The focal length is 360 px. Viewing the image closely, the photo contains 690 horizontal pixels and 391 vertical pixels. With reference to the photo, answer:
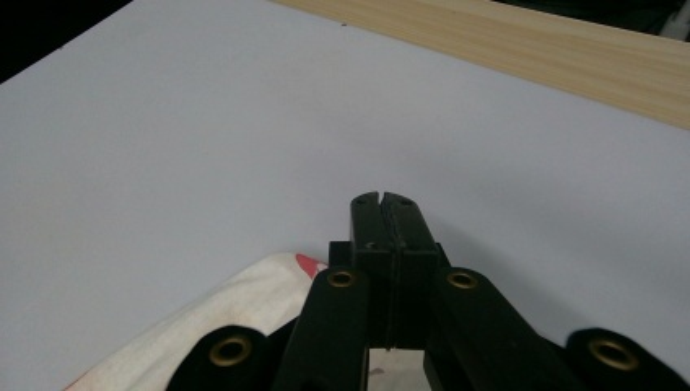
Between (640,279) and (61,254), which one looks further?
(61,254)

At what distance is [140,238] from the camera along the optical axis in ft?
0.558

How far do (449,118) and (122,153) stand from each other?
0.186m

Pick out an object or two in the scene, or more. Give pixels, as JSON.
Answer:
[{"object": "cloth", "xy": [202, 325]}]

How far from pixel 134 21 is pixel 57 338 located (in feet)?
0.842

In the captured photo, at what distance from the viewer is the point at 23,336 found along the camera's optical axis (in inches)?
5.97

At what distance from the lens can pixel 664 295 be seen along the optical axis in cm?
12.0

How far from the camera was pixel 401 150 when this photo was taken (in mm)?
173

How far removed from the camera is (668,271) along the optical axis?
12.4 cm

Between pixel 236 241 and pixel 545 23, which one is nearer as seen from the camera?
pixel 236 241

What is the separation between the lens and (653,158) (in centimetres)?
14.9

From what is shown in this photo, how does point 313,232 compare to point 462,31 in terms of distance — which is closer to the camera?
point 313,232

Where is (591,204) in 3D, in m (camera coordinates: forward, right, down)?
(0.142, 0.100, 0.004)

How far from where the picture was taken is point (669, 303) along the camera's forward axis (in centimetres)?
11.9

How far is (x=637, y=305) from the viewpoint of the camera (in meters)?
0.120

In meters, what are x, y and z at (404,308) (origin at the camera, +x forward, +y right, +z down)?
(0.078, 0.013, 0.025)

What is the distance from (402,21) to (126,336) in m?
0.263

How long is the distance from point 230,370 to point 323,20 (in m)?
0.245
